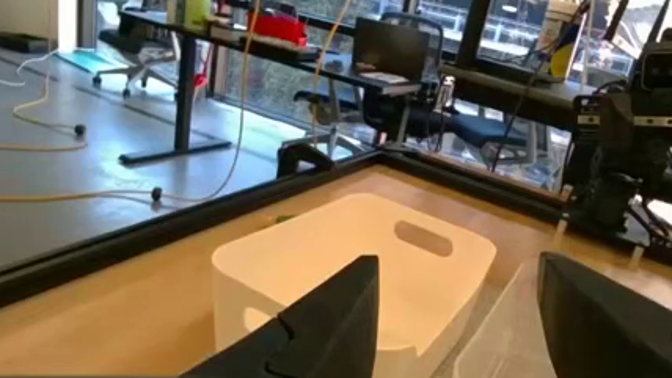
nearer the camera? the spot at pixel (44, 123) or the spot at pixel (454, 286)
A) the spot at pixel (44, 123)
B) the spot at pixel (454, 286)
B

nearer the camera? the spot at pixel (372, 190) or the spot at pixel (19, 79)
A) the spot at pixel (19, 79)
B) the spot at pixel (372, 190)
B

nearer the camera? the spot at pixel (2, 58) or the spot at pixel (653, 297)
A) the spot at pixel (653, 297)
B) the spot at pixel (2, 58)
A

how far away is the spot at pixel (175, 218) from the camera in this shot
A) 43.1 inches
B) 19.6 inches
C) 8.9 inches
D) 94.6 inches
B

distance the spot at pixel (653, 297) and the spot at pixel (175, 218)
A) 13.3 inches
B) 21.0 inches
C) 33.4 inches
B

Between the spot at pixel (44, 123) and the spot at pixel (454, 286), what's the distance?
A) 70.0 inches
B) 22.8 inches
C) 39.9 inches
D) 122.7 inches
D

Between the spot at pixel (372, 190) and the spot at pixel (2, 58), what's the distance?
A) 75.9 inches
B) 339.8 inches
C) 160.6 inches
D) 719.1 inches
C

